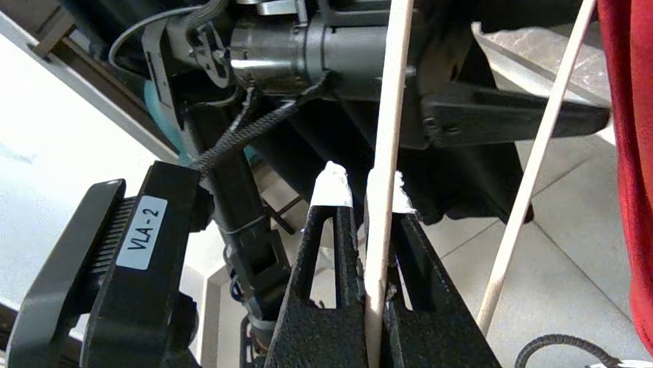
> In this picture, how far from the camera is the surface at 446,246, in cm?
128.5
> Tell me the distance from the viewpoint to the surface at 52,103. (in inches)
49.0
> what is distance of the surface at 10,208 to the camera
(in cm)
118.4
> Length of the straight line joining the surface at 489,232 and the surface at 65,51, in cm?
132.9
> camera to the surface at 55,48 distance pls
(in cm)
118.2
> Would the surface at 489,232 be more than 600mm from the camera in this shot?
yes
